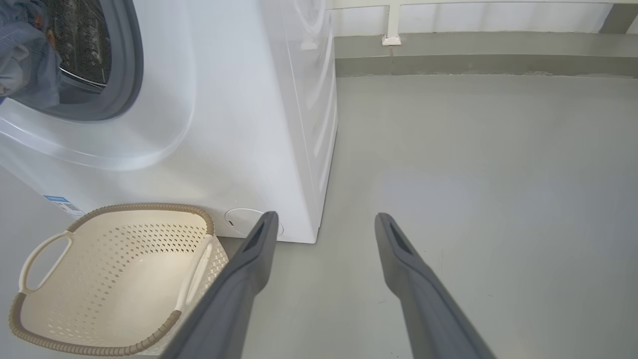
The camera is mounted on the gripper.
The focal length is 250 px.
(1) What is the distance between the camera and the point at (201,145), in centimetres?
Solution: 30.2 cm or so.
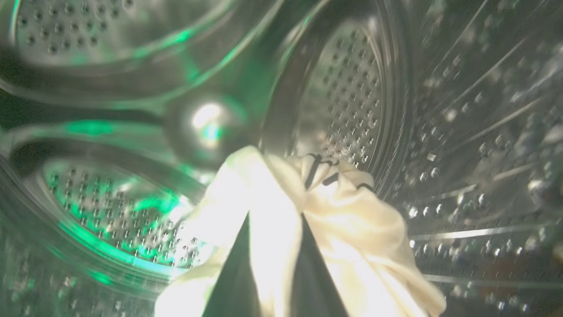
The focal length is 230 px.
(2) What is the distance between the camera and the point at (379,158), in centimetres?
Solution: 29.9 cm or so.
